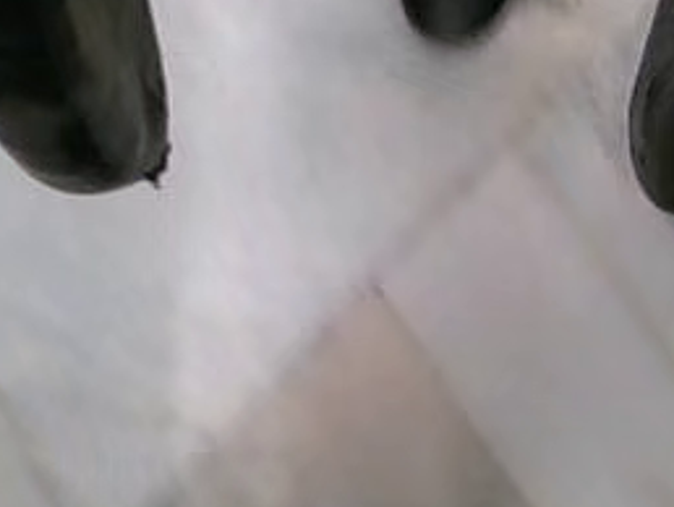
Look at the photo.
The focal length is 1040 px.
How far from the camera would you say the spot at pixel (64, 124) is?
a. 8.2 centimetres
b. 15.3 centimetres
a. 8.2 centimetres
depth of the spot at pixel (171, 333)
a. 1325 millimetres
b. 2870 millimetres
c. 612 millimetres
c. 612 millimetres
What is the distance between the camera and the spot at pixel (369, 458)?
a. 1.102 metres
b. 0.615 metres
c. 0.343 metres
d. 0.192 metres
b. 0.615 metres
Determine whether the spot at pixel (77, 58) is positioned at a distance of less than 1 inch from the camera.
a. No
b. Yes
a. No
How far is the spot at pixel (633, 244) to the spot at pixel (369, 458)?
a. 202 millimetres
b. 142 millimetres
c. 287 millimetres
a. 202 millimetres
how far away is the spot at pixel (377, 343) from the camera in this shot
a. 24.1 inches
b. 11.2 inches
a. 24.1 inches
